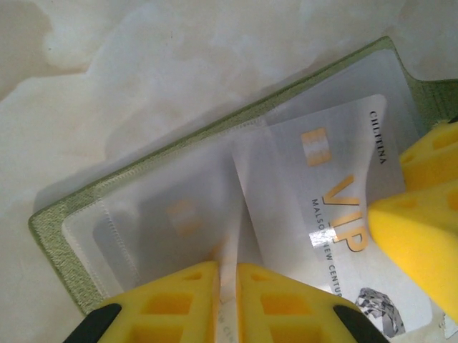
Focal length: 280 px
<question>find the forward offset of the silvery-white credit card seen at (312, 169) from the fingertips along the gripper's axis</question>
<answer>Projected onto the approach axis, the distance from the fingertips to the silvery-white credit card seen at (312, 169) comes to 0.5 in.</answer>
<question>how do i move the hand so it points straight at the silvery-white credit card seen at (312, 169), left/right and up/down</question>
<answer>Depth aside, aligning with the silvery-white credit card seen at (312, 169) needs a move of 1.1 in right and 1.3 in up.</answer>
